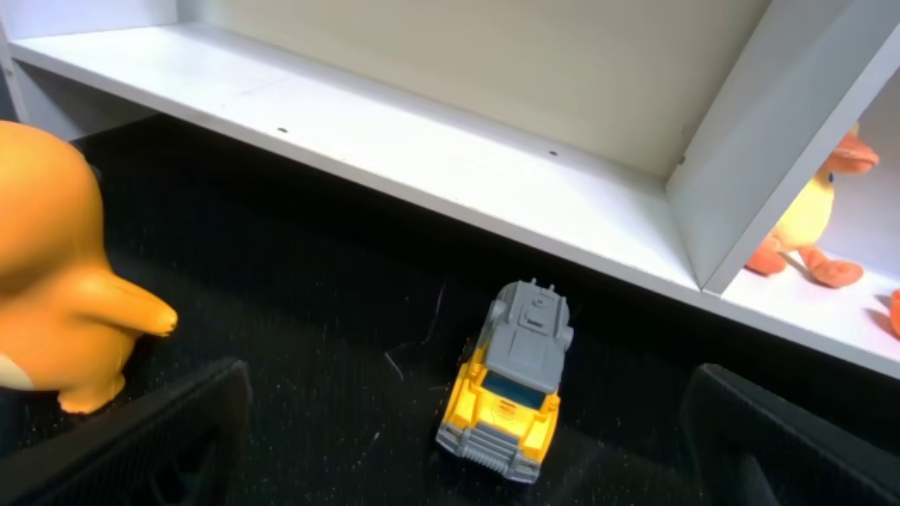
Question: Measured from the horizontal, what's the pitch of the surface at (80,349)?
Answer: 86 degrees

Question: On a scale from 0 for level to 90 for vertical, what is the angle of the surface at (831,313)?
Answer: 1 degree

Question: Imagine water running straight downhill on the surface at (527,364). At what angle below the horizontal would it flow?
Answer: 10 degrees

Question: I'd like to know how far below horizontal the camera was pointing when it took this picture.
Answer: 33 degrees

